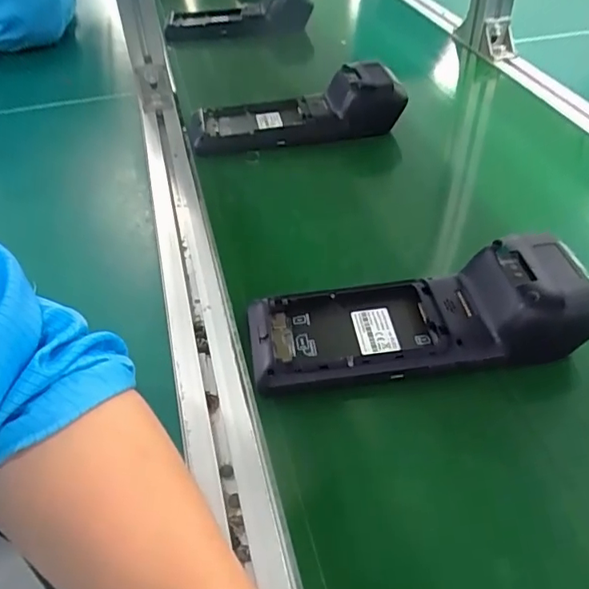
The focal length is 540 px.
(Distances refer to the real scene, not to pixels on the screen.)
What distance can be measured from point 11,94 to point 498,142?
0.65 meters

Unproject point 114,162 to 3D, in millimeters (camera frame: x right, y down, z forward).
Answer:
(-185, -135, 562)

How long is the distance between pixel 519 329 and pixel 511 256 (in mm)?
48

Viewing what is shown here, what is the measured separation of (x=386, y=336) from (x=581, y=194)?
577mm

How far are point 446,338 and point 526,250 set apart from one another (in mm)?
78

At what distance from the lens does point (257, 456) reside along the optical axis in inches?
12.27

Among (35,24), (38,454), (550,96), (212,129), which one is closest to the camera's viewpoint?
(38,454)

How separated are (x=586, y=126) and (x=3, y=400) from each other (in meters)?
0.73

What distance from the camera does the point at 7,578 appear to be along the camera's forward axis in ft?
0.84

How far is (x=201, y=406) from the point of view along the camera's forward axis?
0.34 m

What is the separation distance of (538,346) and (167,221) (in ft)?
1.05

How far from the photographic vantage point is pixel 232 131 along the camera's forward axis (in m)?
0.57

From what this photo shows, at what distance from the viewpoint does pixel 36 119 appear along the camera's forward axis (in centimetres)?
64.6

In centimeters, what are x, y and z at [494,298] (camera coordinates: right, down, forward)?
(12.7, 0.3, 34.5)

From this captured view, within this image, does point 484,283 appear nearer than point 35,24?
Yes

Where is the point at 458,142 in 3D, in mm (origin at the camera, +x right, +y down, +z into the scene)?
(228, -211, 759)

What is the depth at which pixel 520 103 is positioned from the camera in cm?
68.0

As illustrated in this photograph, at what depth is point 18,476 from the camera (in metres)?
0.24

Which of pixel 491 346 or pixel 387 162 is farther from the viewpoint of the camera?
pixel 387 162

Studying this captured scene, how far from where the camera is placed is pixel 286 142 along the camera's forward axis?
0.55 meters

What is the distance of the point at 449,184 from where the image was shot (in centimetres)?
82.7

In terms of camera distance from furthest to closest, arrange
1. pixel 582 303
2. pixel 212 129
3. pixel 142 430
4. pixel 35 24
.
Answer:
pixel 35 24, pixel 212 129, pixel 582 303, pixel 142 430

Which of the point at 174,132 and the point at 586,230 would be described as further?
the point at 586,230
